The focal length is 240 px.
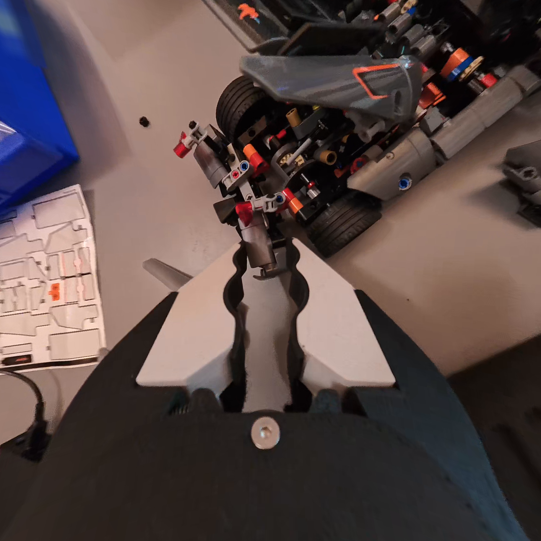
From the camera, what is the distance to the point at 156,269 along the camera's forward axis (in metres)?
0.201

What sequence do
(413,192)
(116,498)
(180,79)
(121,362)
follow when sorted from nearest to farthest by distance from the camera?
(116,498) < (121,362) < (413,192) < (180,79)

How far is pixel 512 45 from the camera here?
127 millimetres

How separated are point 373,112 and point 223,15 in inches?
2.78

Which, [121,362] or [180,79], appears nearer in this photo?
[121,362]

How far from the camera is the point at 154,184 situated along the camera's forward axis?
20.6cm

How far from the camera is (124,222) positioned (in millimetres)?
210

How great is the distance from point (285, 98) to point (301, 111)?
61 mm

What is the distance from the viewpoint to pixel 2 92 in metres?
0.163

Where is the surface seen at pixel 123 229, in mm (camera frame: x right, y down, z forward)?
(-132, -37, 210)

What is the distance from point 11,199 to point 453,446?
1.124ft

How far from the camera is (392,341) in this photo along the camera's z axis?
2.91 inches

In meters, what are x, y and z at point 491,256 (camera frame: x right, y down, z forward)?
(0.147, -0.009, 0.161)

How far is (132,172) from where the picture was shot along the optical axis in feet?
0.690

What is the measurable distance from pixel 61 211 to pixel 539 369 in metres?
0.376

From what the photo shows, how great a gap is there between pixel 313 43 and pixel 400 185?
80 millimetres

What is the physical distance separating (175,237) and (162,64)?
0.513ft

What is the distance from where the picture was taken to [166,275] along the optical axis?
0.654 feet

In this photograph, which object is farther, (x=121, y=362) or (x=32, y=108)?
(x=32, y=108)

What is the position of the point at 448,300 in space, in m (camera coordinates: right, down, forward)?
(0.121, 0.021, 0.165)

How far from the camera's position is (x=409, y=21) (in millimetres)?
129

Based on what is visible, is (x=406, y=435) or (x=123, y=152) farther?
(x=123, y=152)

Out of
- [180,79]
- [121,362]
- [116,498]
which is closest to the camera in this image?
[116,498]
